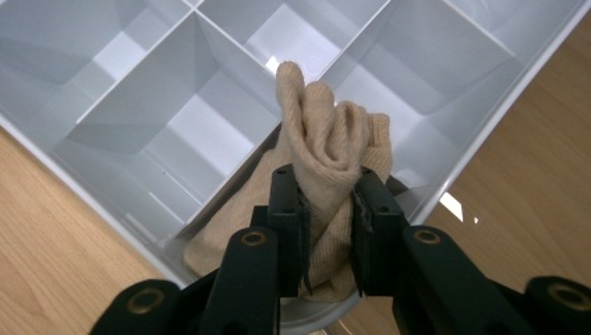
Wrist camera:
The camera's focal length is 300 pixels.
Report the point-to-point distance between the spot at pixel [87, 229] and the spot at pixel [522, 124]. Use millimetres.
About 269 mm, straight-line.

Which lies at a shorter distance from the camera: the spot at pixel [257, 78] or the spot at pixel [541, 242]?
That's the spot at pixel [257, 78].

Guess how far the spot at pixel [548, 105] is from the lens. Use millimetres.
Close to 190 mm.

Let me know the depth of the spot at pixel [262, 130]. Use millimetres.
Somewhere near 180 mm.

